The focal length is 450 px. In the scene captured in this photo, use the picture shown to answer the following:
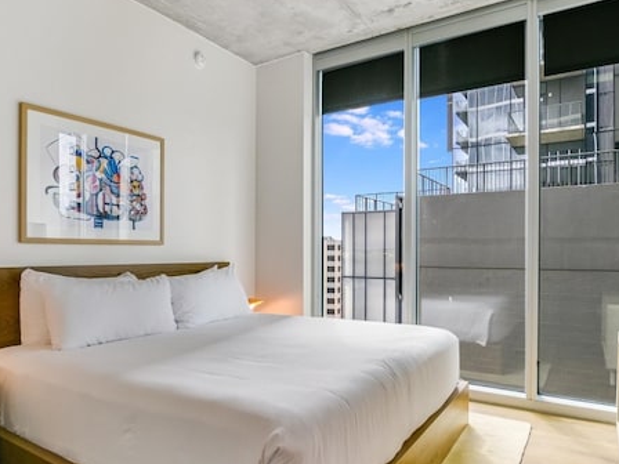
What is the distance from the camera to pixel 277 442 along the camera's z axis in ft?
4.07

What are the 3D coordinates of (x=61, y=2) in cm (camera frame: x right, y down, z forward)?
(-155, -143, 283)

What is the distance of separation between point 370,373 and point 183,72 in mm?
2929

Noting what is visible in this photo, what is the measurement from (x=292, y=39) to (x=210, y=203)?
1.60m

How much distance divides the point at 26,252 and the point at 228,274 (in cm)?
139

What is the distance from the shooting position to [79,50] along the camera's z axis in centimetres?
292

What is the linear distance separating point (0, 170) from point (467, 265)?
325 cm

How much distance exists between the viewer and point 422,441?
6.61 feet

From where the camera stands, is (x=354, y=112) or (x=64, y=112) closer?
(x=64, y=112)

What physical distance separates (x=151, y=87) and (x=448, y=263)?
2698 mm

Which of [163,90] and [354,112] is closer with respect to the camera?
[163,90]

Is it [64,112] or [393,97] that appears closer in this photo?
[64,112]

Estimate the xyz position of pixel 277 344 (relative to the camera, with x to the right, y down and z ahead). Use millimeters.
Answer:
(-172, 597, 2340)

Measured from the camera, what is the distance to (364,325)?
2900 mm

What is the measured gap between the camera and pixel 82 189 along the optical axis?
288cm

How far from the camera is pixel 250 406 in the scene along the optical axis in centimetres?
138

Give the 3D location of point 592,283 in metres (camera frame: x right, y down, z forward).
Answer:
(1.97, 0.37, 3.14)

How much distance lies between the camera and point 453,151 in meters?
3.68

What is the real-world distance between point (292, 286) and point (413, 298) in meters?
1.11

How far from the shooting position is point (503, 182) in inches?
136

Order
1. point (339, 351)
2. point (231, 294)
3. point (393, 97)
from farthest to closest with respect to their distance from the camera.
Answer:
point (393, 97) > point (231, 294) > point (339, 351)

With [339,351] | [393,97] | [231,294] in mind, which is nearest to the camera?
[339,351]

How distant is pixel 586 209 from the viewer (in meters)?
3.16
